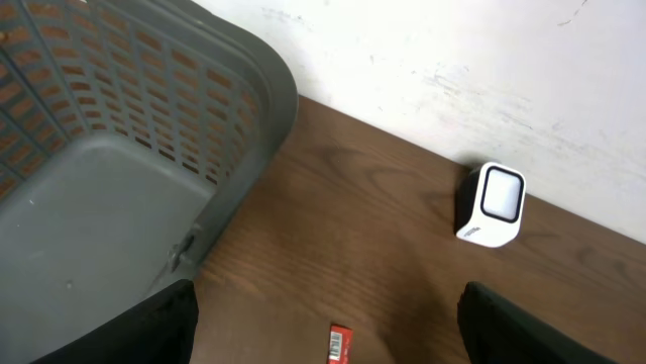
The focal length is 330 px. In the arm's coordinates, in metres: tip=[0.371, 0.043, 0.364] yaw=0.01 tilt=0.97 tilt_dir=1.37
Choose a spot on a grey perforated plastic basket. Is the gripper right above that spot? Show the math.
Grey perforated plastic basket: pixel (148, 100)
Going straight down, the gripper lands at: (239, 340)
Gap right in the image ≈ -0.143 m
Gap up in the image ≈ 0.247 m
Image right, in the arm's axes = (cos(yaw), sin(yaw)) = (cos(0.01), sin(0.01)) = (1.000, 0.010)
Image up, in the arm's axes = (-sin(yaw), cos(yaw)) = (-0.010, 1.000)
Move = gap right * image right + gap up * image up = -0.143 * (1.000, 0.010) + 0.247 * (-0.010, 1.000) = (-0.145, 0.246) m
Goal = tip + move = (0.371, 0.043) + (-0.145, 0.246) = (0.226, 0.289) m
Distance to move = sqrt((-0.145)^2 + 0.246^2) = 0.286 m
Lined up (within 0.02 m)? 0.286 >= 0.02, so no
